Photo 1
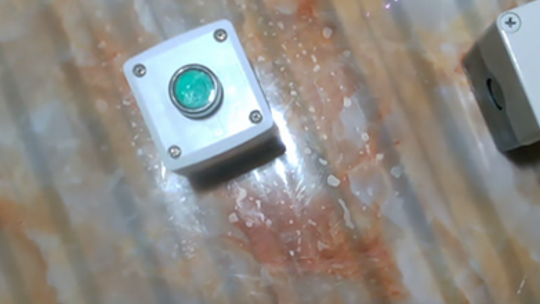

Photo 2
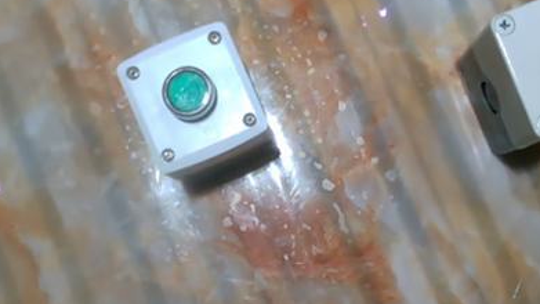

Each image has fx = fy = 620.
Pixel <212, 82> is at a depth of 36.7 centimetres.
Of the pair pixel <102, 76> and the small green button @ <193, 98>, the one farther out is pixel <102, 76>.
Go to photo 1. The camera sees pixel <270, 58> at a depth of 44.5 centimetres.
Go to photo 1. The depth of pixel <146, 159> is 44.2 centimetres.
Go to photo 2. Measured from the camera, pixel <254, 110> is 36.6 centimetres away.
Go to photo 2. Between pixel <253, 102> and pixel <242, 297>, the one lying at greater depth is pixel <242, 297>.
